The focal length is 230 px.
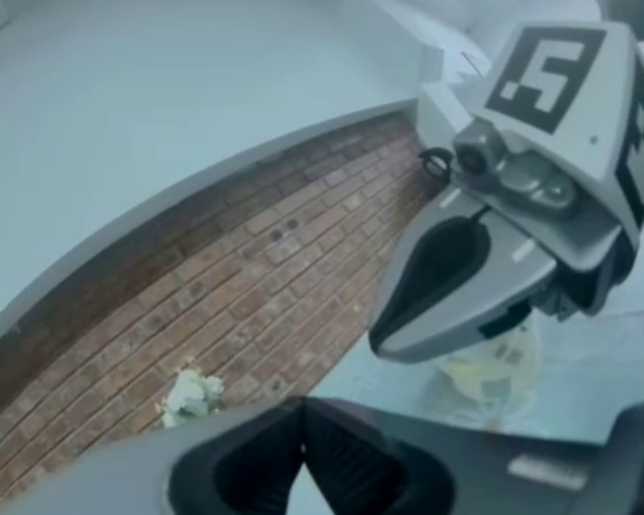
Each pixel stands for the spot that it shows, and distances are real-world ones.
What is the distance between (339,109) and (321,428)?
3.088 ft

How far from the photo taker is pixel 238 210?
66.7 centimetres

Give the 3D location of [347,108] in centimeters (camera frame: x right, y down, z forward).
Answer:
(10.7, -56.2, 82.2)

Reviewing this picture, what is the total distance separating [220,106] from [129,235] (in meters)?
0.437

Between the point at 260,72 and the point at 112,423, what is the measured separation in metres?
1.141

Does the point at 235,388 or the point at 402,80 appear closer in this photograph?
the point at 235,388

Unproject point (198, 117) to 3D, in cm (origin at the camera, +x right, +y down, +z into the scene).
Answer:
(-31.6, -38.5, 53.1)

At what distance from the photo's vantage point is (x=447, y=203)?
0.149 m

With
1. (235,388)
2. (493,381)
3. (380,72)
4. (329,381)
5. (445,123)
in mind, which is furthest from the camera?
(445,123)

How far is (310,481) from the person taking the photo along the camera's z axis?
1.101 feet

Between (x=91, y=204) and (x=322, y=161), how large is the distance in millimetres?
748

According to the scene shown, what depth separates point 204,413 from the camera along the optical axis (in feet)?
1.210

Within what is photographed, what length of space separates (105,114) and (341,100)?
771mm

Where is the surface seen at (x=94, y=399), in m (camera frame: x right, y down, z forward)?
(-0.561, 0.345, 0.355)

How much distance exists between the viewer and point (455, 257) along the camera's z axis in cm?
14.6

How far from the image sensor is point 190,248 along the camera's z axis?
0.574 m

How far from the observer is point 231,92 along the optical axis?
59.8 cm

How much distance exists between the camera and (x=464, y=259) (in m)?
0.142

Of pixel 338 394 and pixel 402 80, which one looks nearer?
pixel 338 394

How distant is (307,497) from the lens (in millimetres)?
303

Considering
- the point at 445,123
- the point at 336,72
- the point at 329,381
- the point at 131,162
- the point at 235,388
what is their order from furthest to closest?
the point at 445,123
the point at 336,72
the point at 329,381
the point at 235,388
the point at 131,162

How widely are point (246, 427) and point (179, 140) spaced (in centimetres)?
64.3

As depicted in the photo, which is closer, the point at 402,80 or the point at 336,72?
the point at 336,72
